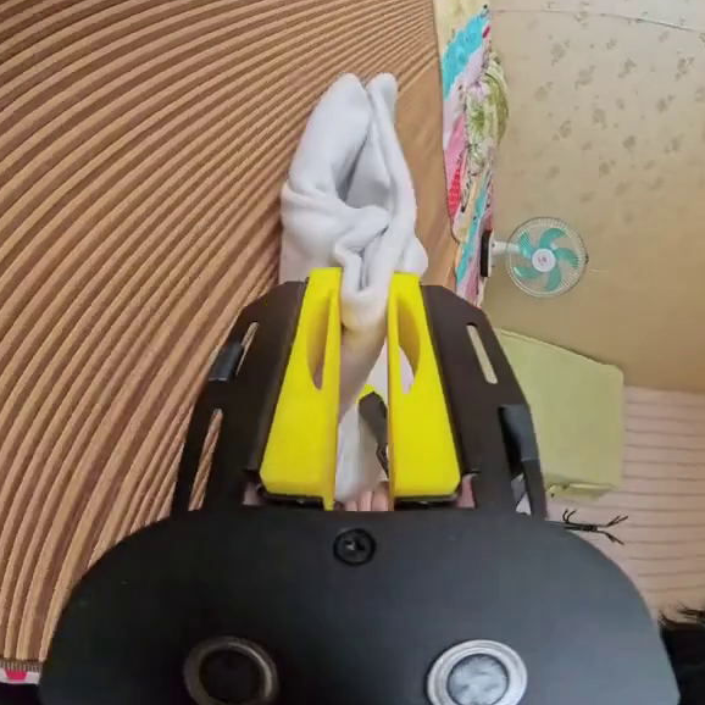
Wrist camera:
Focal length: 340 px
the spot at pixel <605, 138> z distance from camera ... 1007 millimetres.
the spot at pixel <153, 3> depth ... 95 millimetres.
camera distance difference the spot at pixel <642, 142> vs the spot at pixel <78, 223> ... 809 millimetres.
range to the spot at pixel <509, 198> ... 1466 millimetres.
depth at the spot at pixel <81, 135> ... 106 millimetres.
